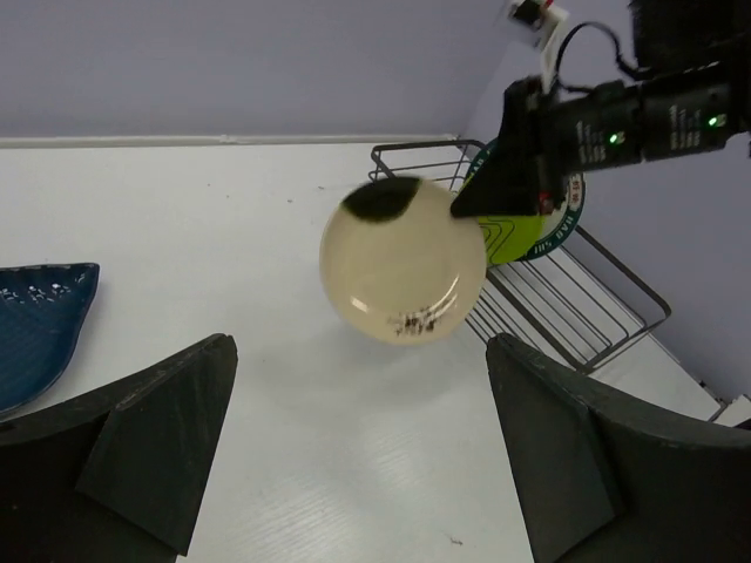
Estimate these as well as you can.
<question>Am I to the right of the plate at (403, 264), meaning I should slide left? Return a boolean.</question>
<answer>false</answer>
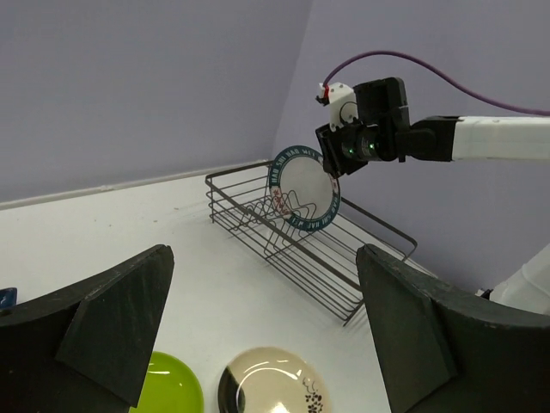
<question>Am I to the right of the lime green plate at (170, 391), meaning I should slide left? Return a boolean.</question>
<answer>true</answer>
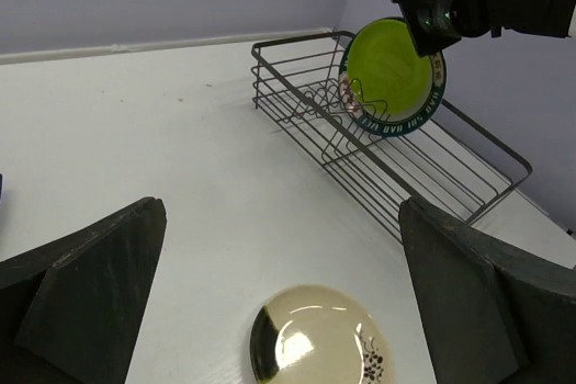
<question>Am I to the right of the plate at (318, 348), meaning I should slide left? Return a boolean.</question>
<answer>false</answer>
